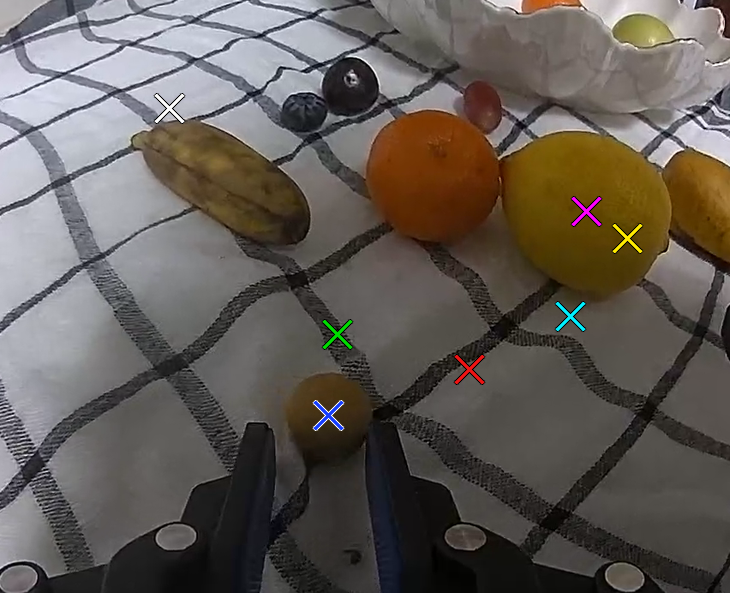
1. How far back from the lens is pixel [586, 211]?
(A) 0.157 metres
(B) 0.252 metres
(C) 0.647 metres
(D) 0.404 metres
A
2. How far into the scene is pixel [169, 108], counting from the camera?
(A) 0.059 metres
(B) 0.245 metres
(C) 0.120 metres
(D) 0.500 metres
B
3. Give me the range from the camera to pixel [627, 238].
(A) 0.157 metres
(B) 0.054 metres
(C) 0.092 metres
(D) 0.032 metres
A
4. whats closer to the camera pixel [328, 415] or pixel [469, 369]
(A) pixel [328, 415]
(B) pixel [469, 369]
A
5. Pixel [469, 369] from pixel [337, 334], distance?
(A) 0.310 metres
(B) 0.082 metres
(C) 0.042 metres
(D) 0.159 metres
C
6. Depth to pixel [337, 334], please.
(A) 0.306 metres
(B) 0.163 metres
B
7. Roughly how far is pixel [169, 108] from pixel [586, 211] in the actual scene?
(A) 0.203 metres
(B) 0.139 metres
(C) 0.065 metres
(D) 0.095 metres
A
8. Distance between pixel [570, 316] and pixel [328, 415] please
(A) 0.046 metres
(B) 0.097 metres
B
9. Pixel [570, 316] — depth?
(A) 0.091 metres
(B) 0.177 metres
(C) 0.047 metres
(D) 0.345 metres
B
